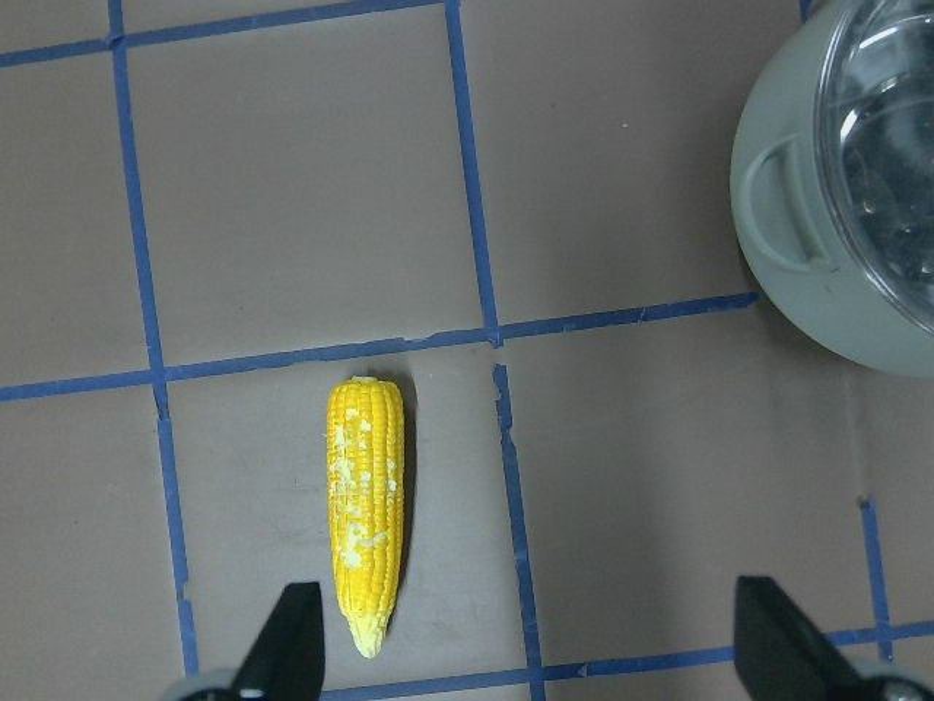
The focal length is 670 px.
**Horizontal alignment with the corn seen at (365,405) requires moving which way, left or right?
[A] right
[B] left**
B

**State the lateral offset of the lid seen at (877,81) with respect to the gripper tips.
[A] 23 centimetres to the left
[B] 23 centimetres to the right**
B

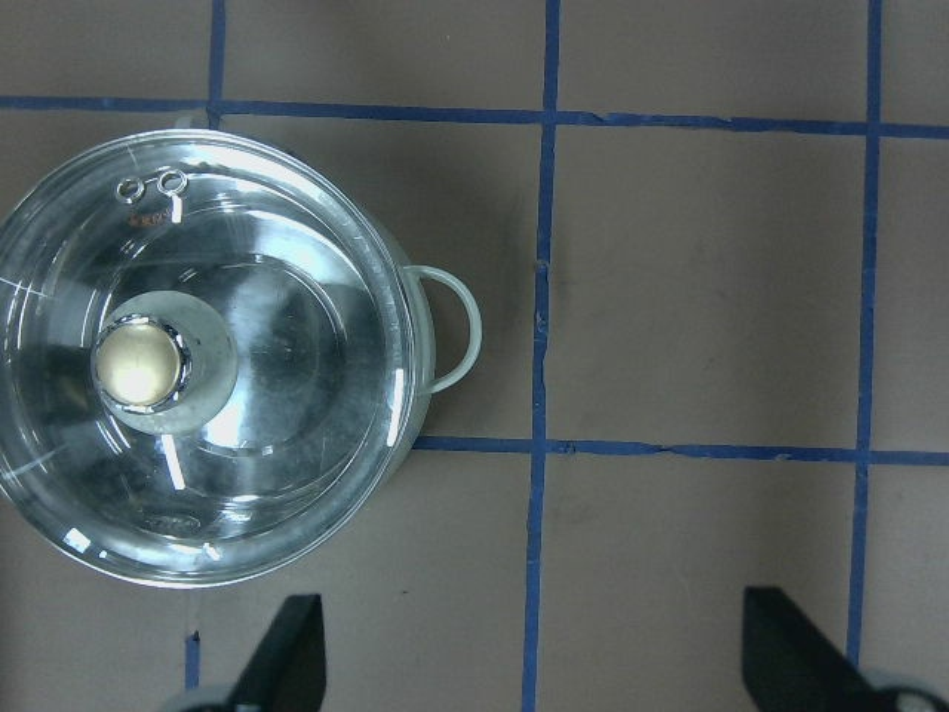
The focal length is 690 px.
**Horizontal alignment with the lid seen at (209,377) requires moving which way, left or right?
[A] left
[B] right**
A

